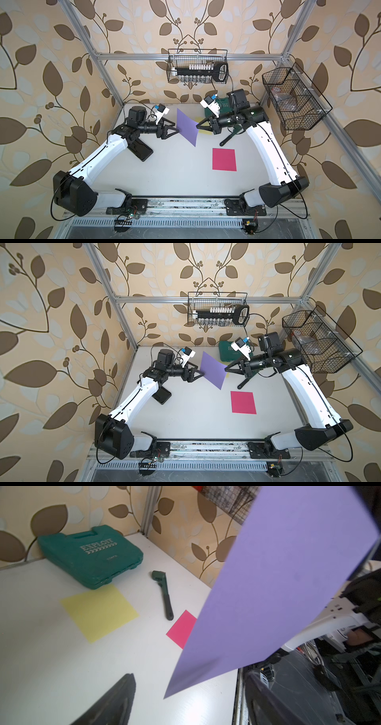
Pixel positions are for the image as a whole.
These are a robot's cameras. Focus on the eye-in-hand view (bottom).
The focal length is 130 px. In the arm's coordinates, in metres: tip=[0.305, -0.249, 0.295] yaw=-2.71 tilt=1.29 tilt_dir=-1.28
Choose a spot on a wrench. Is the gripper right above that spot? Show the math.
Wrench: at (167, 598)
Spot straight below the gripper: (131, 724)
Offset right in the picture ≈ 0.023 m
Offset up in the picture ≈ 0.348 m
Picture right, in the arm's axes = (cos(yaw), sin(yaw)) = (cos(-2.71), sin(-2.71)) = (-0.908, -0.418)
Picture up, in the arm's axes = (-sin(yaw), cos(yaw)) = (0.418, -0.908)
Move = offset right × picture right + offset up × picture up = 0.023 × (-0.908, -0.418) + 0.348 × (0.418, -0.908) = (0.125, -0.326) m
Target = tip + move = (0.305, -0.249) + (0.125, -0.326) = (0.430, -0.575) m
Length of the move = √(0.125² + (-0.326)²) = 0.349 m
Lined up (within 0.02 m)? 0.349 ≥ 0.02, so no
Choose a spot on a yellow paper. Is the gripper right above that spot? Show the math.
Yellow paper: at (99, 611)
Spot straight below the gripper: (131, 724)
Offset right in the picture ≈ -0.158 m
Offset up in the picture ≈ 0.224 m
Picture right, in the arm's axes = (cos(yaw), sin(yaw)) = (cos(-2.71), sin(-2.71)) = (-0.908, -0.418)
Picture up, in the arm's axes = (-sin(yaw), cos(yaw)) = (0.418, -0.908)
Move = offset right × picture right + offset up × picture up = -0.158 × (-0.908, -0.418) + 0.224 × (0.418, -0.908) = (0.237, -0.137) m
Target = tip + move = (0.305, -0.249) + (0.237, -0.137) = (0.542, -0.386) m
Length of the move = √(0.237² + (-0.137)²) = 0.274 m
Lined up (within 0.02 m)? 0.274 ≥ 0.02, so no
